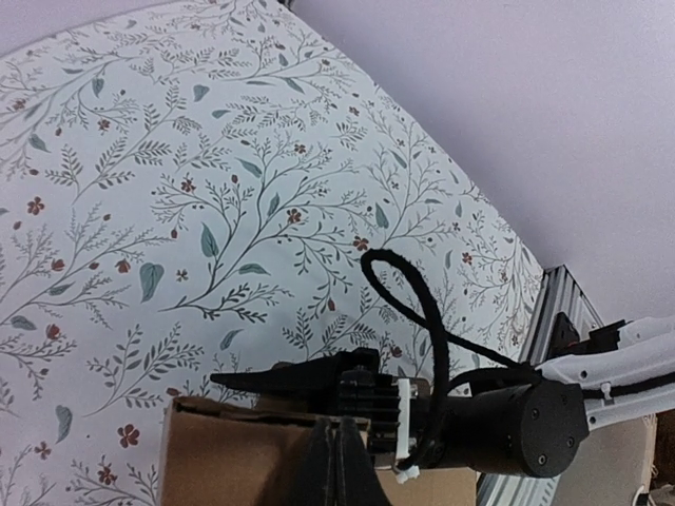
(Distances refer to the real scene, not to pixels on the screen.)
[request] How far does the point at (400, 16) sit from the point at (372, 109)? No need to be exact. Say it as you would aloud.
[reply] one hundred eighty-nine millimetres
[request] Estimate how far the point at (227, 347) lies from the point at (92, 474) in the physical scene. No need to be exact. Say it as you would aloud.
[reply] one hundred forty-seven millimetres
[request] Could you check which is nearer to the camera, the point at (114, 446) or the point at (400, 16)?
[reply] the point at (114, 446)
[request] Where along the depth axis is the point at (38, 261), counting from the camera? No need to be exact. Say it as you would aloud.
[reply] two hundred seventeen millimetres
